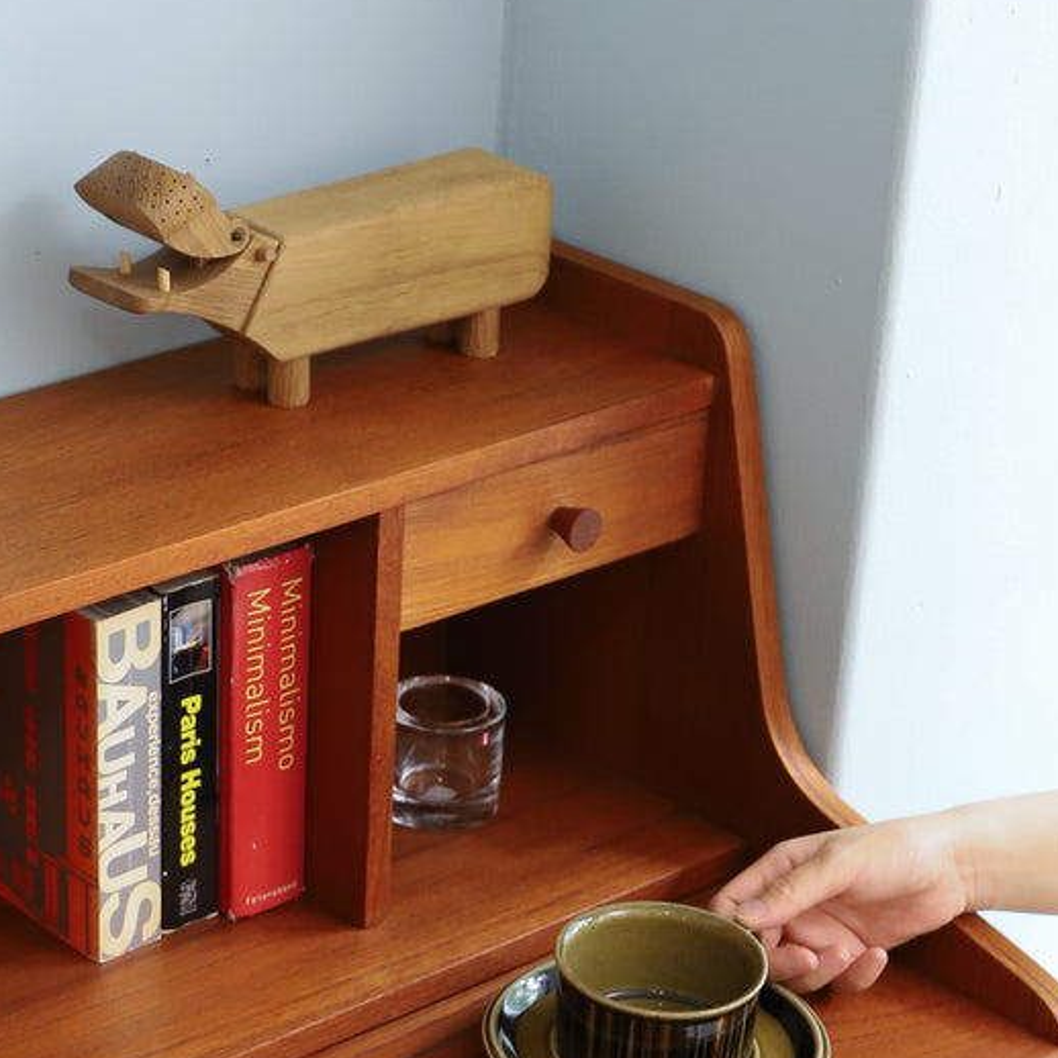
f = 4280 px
Could you estimate how far the red book at pixel (266, 728) is from the camera? Reply in plain English.
Answer:
I'd estimate 7.0 ft.
I want to know how far the wooden animal figurine at pixel (327, 254) is from the camera. Reply in plain English.
Answer:
Roughly 6.9 ft from the viewpoint.
How far apart are the wooden animal figurine at pixel (327, 254) and the red book at pixel (266, 728) in real space, point to point? Reply in plain English.
Answer:
Looks like 0.8 ft.
camera to the ceramic cup at pixel (658, 999) distance pls
Reply in plain English.
Answer:
7.0 ft from the camera.
At what distance from the camera does the surface at (899, 965) appear? Reply in plain English.
Answer:
The surface at (899, 965) sits about 7.2 ft away.
How far is the surface at (854, 748) from me, looking through this camera? Reply in plain English.
Answer:
Roughly 7.5 ft.
How far does the ceramic cup at pixel (658, 999) sit from the surface at (899, 965)? Reply in plain English.
Answer:
My estimate is 0.5 ft.
